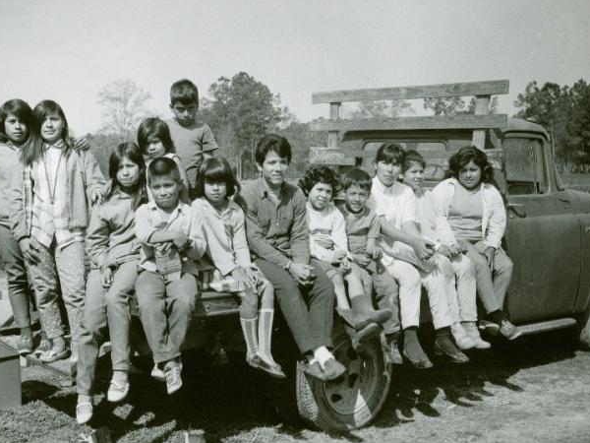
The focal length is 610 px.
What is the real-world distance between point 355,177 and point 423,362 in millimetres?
1326

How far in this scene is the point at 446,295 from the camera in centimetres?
437

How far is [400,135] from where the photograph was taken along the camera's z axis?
5.90m

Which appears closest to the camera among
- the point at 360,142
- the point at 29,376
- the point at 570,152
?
the point at 29,376

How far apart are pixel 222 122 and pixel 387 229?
3338 centimetres

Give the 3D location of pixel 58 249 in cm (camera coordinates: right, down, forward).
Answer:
(-161, 19, 415)

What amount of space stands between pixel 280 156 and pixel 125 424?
80.9 inches

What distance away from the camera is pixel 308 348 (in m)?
3.57

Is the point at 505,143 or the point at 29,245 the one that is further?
the point at 505,143

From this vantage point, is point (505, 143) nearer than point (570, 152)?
Yes

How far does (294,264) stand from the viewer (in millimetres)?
3786

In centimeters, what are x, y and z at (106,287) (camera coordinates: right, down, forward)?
(-110, 39, 357)

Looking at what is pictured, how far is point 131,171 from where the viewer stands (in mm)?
3892

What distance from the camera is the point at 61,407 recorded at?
4.46 meters

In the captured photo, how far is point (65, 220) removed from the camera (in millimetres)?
4197

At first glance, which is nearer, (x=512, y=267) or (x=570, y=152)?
(x=512, y=267)

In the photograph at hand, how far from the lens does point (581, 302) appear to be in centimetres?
571

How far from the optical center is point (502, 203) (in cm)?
485

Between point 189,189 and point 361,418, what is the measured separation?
2.00 meters

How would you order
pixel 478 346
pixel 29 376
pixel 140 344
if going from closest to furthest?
pixel 140 344, pixel 478 346, pixel 29 376

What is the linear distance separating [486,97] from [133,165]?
305 cm

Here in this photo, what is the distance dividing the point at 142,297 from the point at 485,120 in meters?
3.26

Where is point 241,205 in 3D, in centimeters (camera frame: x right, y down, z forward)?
(-35, -11, 404)
